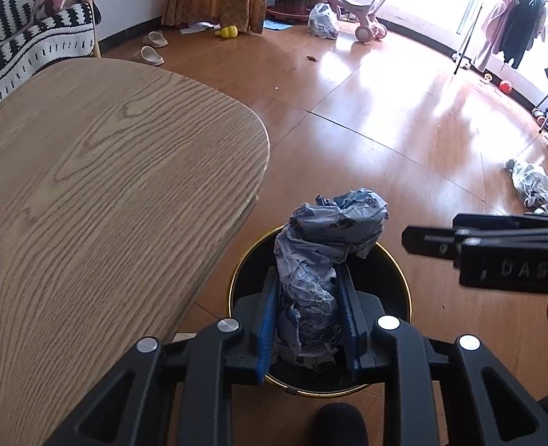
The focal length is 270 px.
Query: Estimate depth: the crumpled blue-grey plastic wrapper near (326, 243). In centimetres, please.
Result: 11.7 cm
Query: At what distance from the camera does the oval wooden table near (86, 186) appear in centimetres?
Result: 16.2 cm
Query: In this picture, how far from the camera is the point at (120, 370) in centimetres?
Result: 5.7 cm
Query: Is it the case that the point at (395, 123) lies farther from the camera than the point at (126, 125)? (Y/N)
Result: Y
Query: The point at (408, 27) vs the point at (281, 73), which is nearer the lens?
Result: The point at (281, 73)
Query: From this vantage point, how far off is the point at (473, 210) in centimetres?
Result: 78.3 cm
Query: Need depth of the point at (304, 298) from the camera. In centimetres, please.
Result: 10.2 cm
